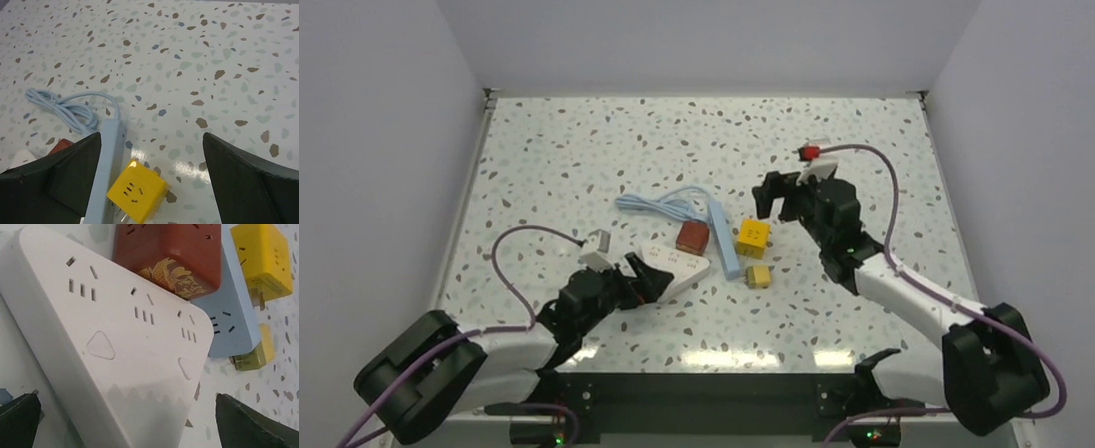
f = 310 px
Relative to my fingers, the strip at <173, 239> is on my right.
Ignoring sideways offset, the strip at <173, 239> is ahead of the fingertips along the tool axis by 8cm.
